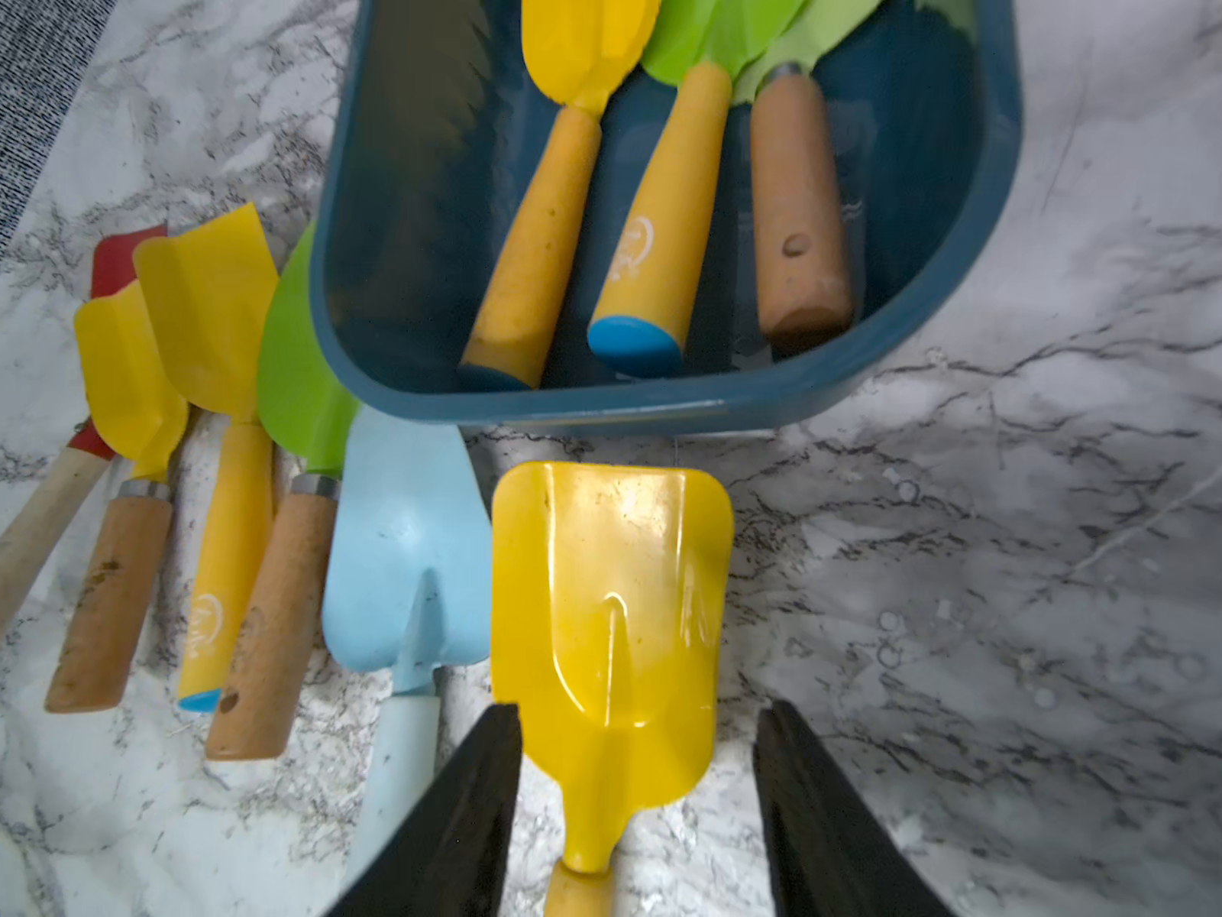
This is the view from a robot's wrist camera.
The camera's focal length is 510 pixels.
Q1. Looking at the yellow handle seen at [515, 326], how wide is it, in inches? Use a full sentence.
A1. The width across the yellow handle seen at [515, 326] works out to 0.9 inches.

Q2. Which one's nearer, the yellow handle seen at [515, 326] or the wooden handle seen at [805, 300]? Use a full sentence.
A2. Of the yellow handle seen at [515, 326] and the wooden handle seen at [805, 300], the one in front from the camera's view is the wooden handle.

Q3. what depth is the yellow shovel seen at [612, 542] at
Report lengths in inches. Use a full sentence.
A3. Relative to the camera, the yellow shovel seen at [612, 542] sits at a depth of 5.4 inches.

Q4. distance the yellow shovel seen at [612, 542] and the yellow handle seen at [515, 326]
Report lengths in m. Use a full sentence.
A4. distance from the yellow shovel seen at [612, 542] to the yellow handle seen at [515, 326] is roughly 0.070 metres

